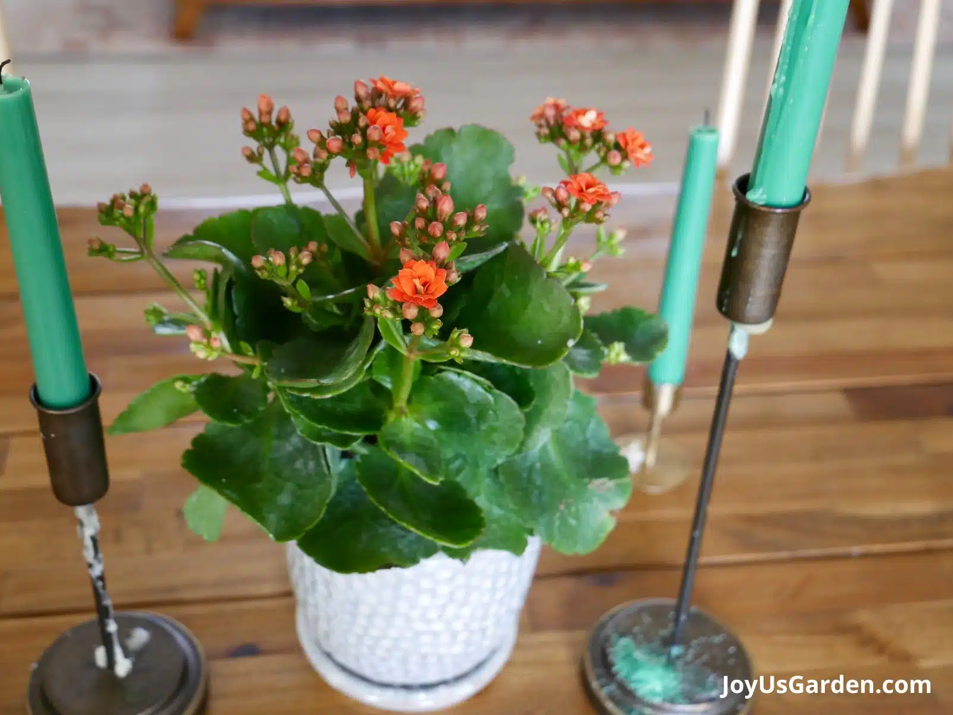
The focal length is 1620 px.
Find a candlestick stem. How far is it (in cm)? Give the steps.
Location: (706, 478)
Edge pixels: (674, 649), (738, 327)
Apparent size = √((738 - 674)² + (649 - 327)²) = 328 px
Real size ≈ 14.3 cm
Distance = focal length · real size / apparent size = 1620 · 14.3 / 328 = 70.6 cm
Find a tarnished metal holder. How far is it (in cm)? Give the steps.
Location: (756, 257)
Edge pixels: (743, 324), (750, 175)
Apparent size = √((750 - 743)² + (324 - 175)²) = 149 px
Real size ≈ 6.0 cm
Distance = focal length · real size / apparent size = 1620 · 6.0 / 149 = 65.2 cm
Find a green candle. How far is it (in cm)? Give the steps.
Location: (36, 243)
Edge pixels: (4, 80), (65, 407)
Apparent size = √((65 - 4)² + (407 - 80)²) = 333 px
Real size ≈ 12.8 cm
Distance = focal length · real size / apparent size = 1620 · 12.8 / 333 = 62.3 cm
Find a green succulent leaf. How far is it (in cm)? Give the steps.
Location: (571, 482)
Edge pixels: (556, 549), (588, 397)
Apparent size = √((588 - 556)² + (549 - 397)²) = 155 px
Real size ≈ 6.7 cm
Distance = focal length · real size / apparent size = 1620 · 6.7 / 155 = 70.0 cm
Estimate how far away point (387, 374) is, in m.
0.657
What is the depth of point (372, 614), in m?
0.714
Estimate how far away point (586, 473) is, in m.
0.705
